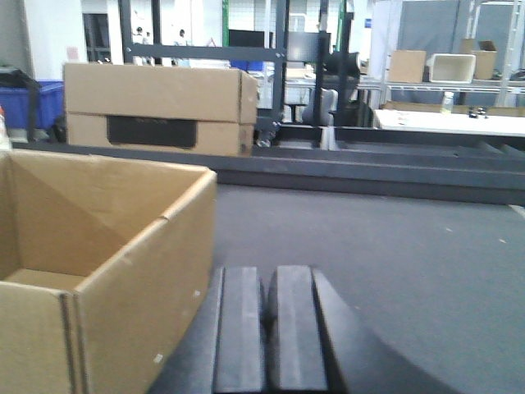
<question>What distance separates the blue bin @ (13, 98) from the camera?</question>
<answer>Maybe 1.528 metres.</answer>
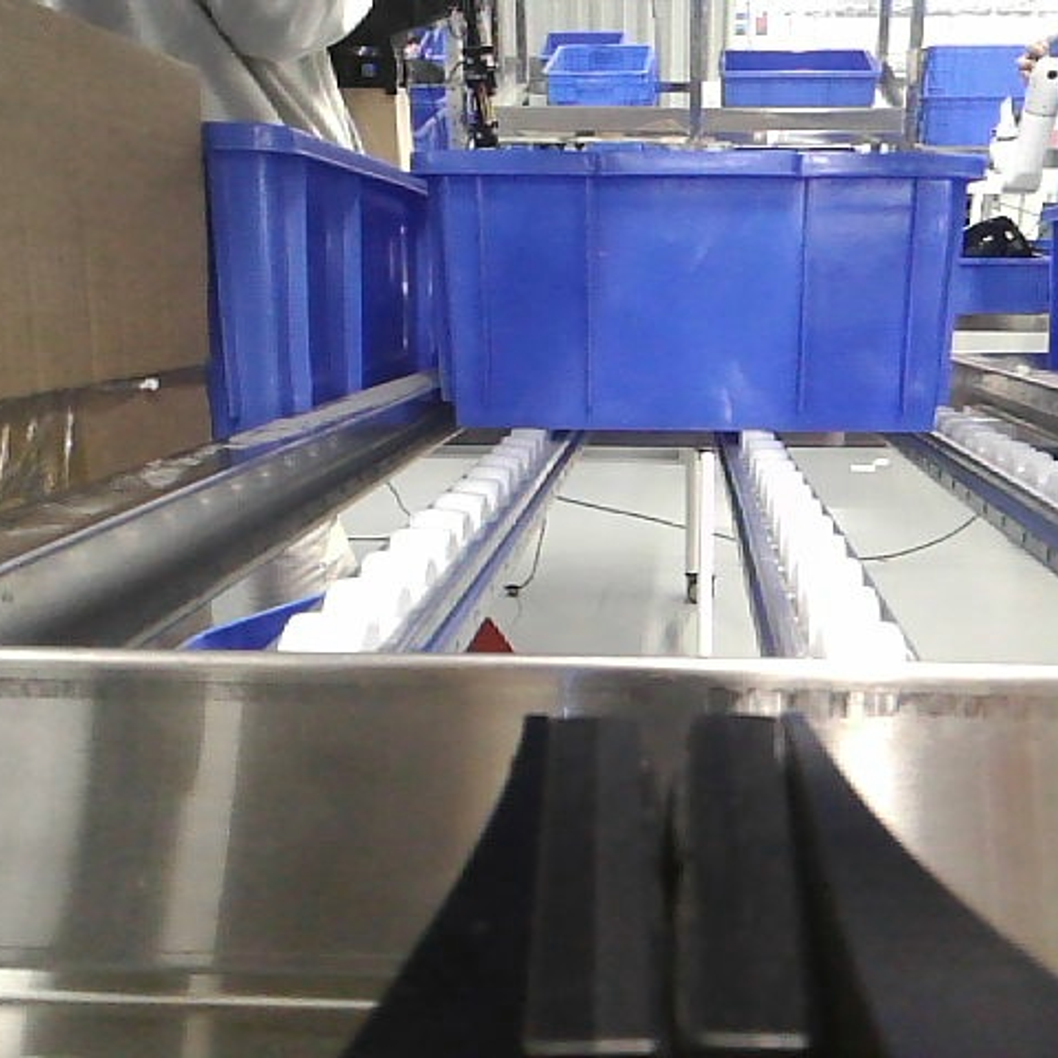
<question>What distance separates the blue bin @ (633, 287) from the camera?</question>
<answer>Maybe 0.684 metres.</answer>
